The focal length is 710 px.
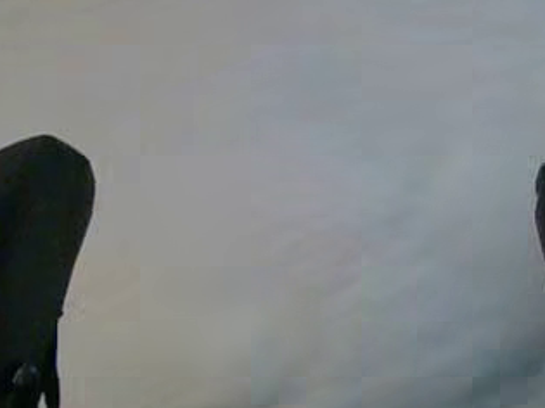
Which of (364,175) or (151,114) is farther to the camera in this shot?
(151,114)

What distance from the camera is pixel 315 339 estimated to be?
34.9cm

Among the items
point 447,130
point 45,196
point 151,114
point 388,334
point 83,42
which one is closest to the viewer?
point 45,196

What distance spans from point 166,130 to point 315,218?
0.137 m

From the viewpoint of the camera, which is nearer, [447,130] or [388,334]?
[388,334]

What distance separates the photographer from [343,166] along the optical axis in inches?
16.19

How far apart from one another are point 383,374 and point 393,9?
291 millimetres

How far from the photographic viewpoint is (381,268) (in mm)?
363

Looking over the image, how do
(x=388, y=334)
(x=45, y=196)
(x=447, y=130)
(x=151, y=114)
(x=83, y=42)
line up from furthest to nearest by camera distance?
1. (x=83, y=42)
2. (x=151, y=114)
3. (x=447, y=130)
4. (x=388, y=334)
5. (x=45, y=196)

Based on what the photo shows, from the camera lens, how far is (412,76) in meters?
0.457

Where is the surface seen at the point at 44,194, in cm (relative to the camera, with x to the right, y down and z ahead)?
(-2.8, -0.1, 8.6)

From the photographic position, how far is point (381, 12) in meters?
0.522

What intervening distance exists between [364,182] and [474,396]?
0.124 m

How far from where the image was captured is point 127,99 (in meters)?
0.508

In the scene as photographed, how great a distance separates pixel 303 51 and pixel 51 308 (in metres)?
0.440

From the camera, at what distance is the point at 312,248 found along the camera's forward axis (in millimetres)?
376

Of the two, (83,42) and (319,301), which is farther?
(83,42)

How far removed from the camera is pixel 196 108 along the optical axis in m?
0.482

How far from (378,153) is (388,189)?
3.0cm

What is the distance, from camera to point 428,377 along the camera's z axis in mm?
343

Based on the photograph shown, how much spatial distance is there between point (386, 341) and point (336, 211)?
76mm

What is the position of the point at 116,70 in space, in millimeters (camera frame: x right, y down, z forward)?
(-122, -104, 544)

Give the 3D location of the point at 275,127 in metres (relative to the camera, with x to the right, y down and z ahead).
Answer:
(0.002, -0.049, 0.449)
